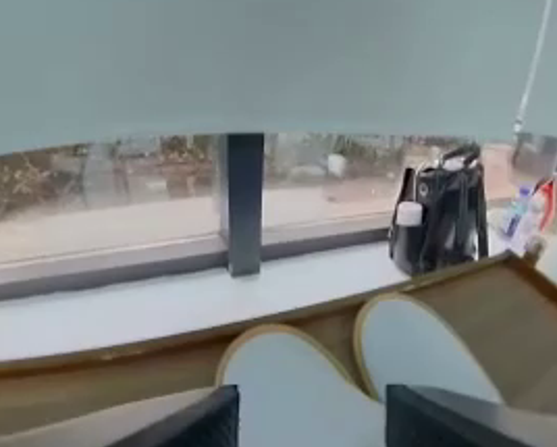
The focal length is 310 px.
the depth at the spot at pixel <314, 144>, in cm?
94.0

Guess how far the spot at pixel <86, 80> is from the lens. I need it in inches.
17.2

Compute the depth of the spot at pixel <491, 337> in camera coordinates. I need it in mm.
273

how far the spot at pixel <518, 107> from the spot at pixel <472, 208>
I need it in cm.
38.0

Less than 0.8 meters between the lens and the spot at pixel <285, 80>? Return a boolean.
True

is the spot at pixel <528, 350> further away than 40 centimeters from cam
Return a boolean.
False

